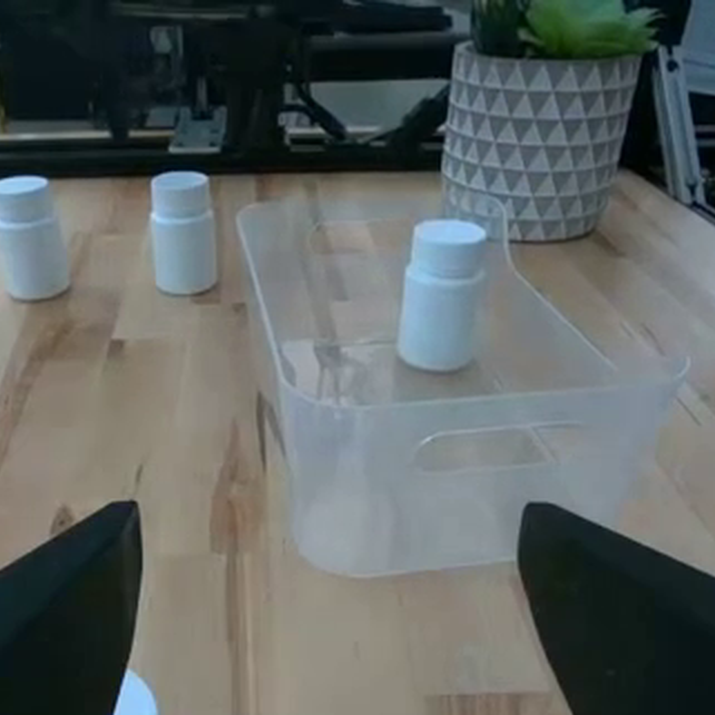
distance from camera to the potted plant @ (546, 59): 574 mm
the bottle @ (444, 290) size along longest axis: 84 mm
estimated width of the bottle @ (444, 290): 41 mm
camera depth of the bottle @ (444, 290): 379 mm
